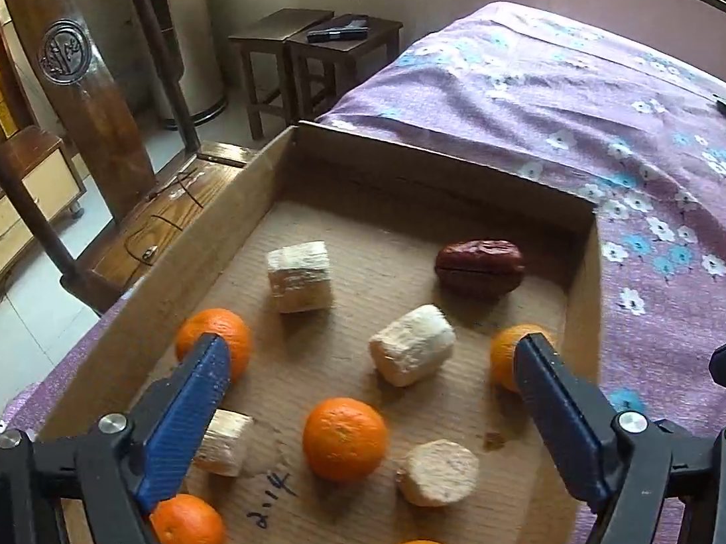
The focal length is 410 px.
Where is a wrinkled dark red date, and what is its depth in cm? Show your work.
Position in the image: (479, 268)
Edge pixels: (435, 269), (524, 269)
Apparent span = 524 - 435 = 89 px
Real span ≈ 4.8 cm
Distance from the camera = focal length · real span / apparent span = 410 · 4.8 / 89 = 22.1 cm
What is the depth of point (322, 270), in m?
0.187
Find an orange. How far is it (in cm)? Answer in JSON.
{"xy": [346, 435], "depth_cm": 13.7}
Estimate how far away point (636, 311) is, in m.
0.215
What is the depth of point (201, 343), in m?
0.104
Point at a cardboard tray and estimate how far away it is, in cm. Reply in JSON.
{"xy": [382, 205], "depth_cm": 26.2}
